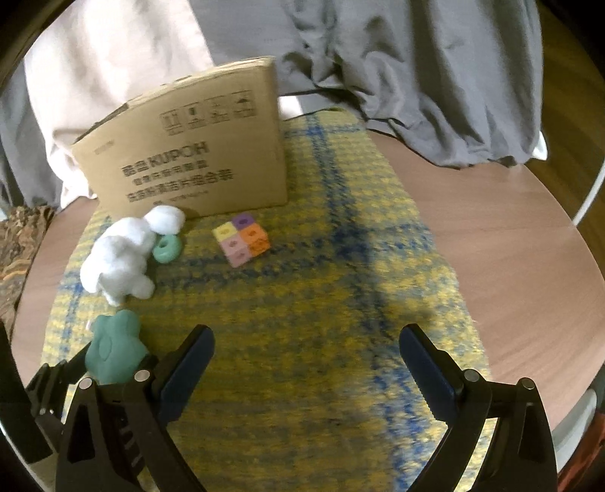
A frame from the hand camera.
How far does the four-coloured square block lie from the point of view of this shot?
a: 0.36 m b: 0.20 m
b
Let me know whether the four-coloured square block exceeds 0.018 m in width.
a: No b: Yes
b
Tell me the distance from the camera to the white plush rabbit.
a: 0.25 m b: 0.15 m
b
